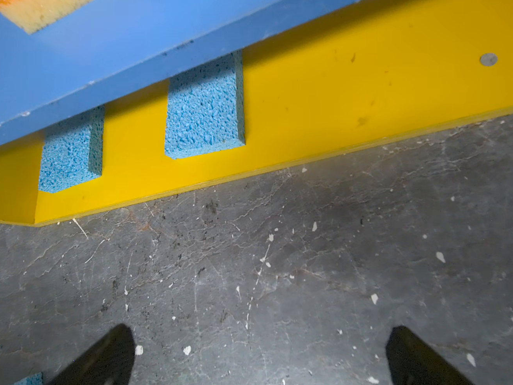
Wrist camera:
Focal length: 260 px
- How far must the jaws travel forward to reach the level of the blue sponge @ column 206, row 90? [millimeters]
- 188 mm
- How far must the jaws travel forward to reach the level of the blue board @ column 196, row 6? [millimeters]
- 55 mm
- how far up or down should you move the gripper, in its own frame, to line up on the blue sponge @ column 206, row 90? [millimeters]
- up: 55 mm
